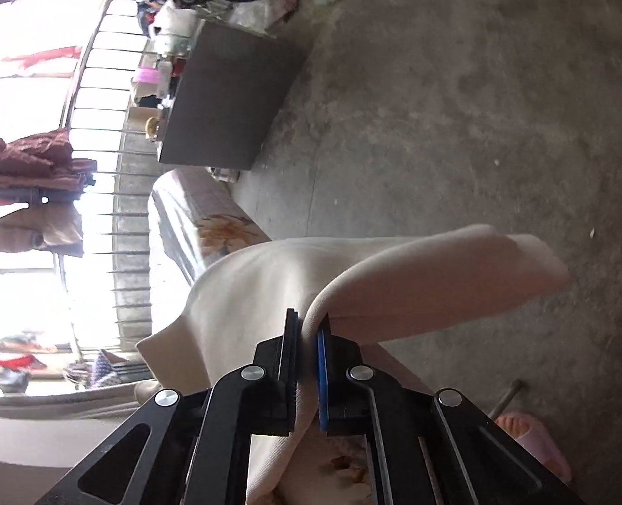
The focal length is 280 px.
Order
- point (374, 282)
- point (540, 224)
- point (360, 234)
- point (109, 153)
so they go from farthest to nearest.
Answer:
point (109, 153), point (360, 234), point (540, 224), point (374, 282)

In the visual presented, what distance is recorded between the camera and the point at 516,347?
424 mm

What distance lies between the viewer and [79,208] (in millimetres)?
1462

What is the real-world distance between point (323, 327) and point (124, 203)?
2.123 m

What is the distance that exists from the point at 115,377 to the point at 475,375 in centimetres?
175.7

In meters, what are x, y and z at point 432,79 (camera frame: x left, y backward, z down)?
(-0.270, -0.497, -0.384)

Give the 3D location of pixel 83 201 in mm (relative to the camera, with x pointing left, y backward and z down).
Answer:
(1588, -1469, -351)

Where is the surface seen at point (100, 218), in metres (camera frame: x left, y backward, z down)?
(1.502, -1.592, -0.236)

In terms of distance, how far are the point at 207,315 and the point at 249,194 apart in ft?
3.374

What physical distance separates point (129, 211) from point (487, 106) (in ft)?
6.978

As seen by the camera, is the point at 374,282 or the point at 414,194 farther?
the point at 414,194

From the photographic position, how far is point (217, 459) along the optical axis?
0.044 m

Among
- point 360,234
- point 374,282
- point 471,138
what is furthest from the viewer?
point 360,234

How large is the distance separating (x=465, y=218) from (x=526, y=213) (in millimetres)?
131

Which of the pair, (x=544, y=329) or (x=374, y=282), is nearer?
(x=374, y=282)

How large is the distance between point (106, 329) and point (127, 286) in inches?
17.54

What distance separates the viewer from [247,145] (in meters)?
1.014

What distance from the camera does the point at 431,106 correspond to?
1.682 ft

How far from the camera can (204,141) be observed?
90.7 centimetres

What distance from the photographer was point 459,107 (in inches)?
18.14

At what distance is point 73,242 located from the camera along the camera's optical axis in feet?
4.559

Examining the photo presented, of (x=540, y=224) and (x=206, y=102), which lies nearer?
(x=540, y=224)

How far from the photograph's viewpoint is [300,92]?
872mm
